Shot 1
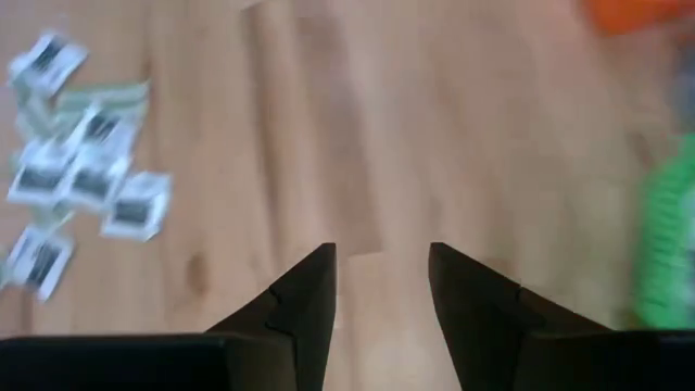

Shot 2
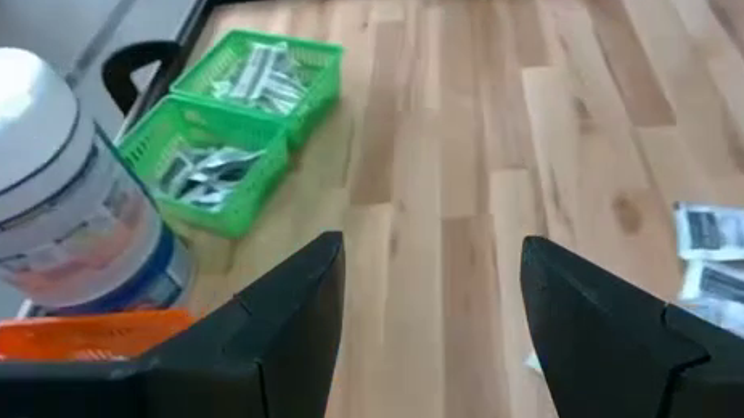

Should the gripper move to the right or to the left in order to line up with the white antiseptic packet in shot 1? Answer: left
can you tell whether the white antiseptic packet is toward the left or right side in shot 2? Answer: right
